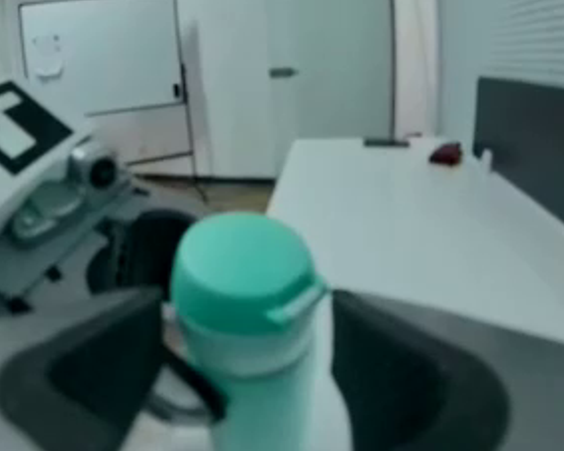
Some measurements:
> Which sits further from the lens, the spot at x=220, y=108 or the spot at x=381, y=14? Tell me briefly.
the spot at x=220, y=108
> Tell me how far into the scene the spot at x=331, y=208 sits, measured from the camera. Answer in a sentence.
It's roughly 66 cm from the lens.
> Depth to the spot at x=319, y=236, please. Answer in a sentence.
It's 56 cm away.
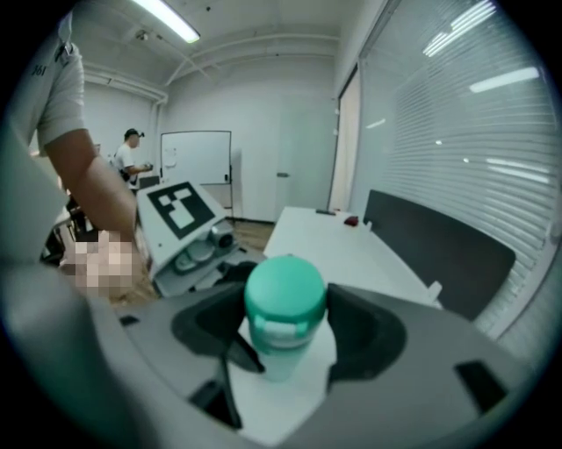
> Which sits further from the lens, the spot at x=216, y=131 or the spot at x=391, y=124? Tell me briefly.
the spot at x=216, y=131
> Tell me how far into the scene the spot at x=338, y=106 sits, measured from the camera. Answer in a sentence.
It's roughly 165 cm from the lens.
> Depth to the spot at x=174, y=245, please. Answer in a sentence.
It's 9 cm away.
